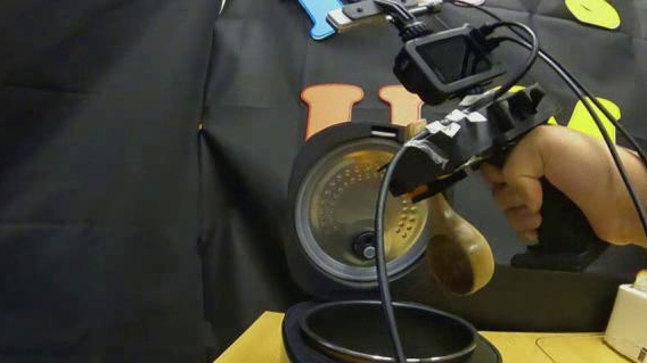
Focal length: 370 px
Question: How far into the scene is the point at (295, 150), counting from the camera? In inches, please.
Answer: 32.8

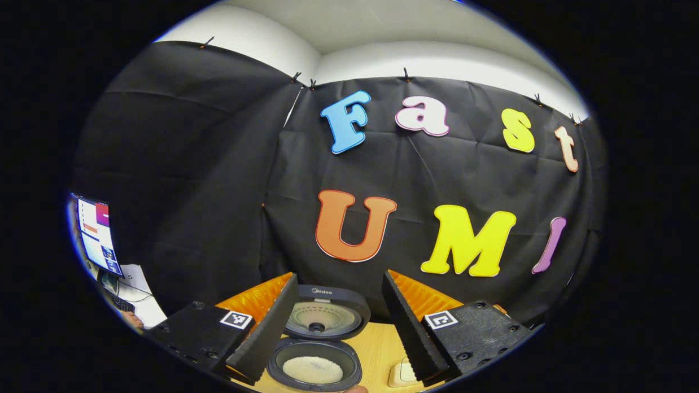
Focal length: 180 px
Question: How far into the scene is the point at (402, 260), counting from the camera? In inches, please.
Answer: 22.2

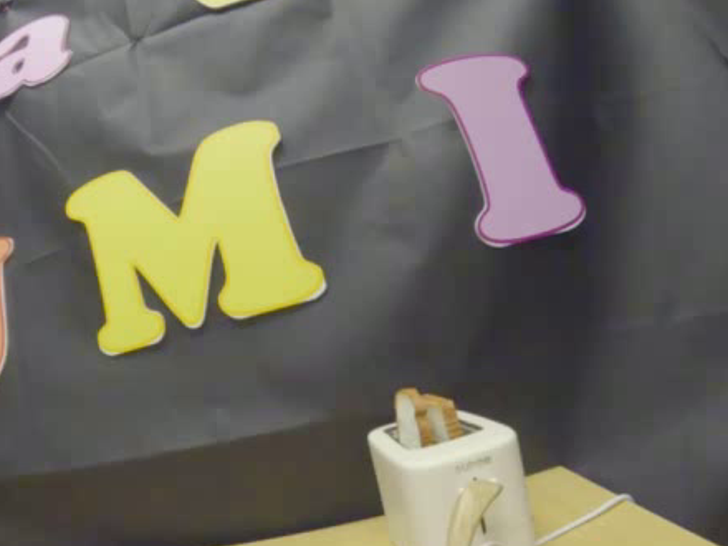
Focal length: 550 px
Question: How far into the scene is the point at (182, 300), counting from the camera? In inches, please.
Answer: 28.9

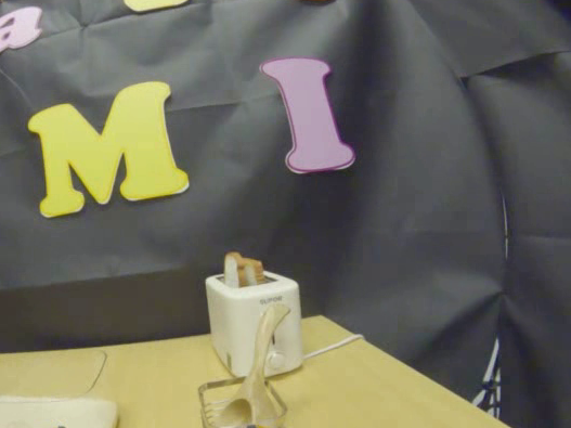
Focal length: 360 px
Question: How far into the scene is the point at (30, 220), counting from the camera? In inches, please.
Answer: 26.5

